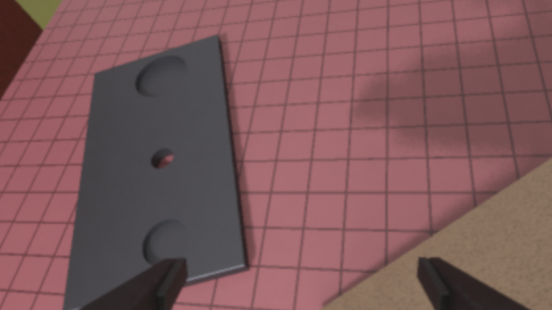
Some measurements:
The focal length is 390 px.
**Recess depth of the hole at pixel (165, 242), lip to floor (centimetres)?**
0.5

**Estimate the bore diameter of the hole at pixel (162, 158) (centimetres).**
1.7

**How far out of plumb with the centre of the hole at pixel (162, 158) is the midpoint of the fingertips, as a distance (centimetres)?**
17.1

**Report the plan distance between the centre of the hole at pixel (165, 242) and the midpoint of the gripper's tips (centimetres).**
12.1

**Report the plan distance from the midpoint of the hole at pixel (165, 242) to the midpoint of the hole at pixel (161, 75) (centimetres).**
15.3

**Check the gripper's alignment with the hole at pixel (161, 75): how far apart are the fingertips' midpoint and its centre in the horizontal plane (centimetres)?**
24.7

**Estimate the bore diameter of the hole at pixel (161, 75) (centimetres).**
4.7

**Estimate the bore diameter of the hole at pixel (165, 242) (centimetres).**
3.1

